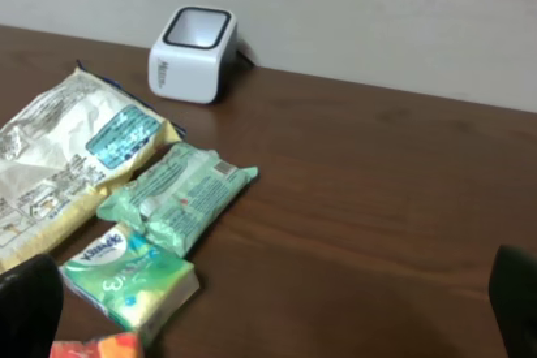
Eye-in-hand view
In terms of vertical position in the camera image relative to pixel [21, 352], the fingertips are further up.
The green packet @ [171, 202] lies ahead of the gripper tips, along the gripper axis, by 19.6 cm.
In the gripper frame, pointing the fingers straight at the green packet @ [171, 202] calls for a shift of 7.3 cm left and 10.6 cm down.
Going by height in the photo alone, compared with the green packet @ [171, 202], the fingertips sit lower.
